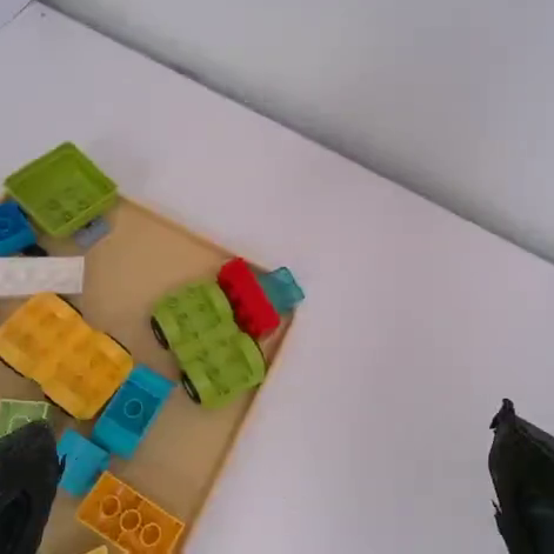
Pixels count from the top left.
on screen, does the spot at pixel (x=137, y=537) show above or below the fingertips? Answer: below
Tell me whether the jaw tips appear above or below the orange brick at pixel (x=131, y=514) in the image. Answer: above
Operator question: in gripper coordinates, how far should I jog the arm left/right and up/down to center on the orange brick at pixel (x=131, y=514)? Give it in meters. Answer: left 0.095 meters and down 0.202 meters
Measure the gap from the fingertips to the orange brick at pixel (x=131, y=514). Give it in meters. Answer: 0.259 meters
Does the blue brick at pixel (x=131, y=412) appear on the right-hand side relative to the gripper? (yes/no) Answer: no
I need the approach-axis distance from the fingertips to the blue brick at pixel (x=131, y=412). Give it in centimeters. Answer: 18.1 centimeters
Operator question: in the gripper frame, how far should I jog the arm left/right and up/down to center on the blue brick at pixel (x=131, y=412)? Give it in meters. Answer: left 0.102 meters and down 0.158 meters
